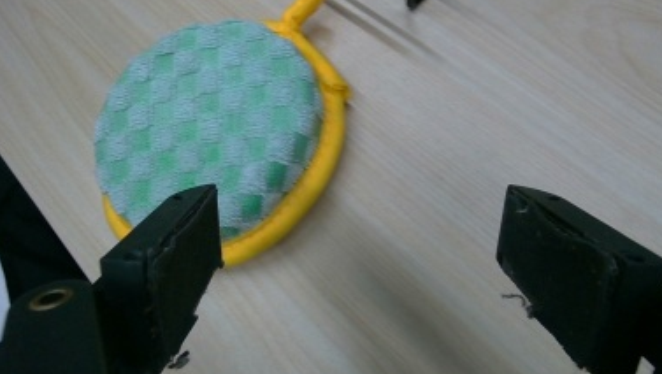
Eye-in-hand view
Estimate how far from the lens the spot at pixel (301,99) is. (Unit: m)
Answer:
0.156 m
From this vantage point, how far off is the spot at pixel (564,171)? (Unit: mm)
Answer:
159 mm
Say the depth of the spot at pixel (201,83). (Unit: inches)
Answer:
6.6 in
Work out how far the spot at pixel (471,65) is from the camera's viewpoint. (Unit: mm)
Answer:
179 mm
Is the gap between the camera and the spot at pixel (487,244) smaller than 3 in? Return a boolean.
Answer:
false
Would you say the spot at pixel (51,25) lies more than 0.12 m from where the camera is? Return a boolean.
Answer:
true
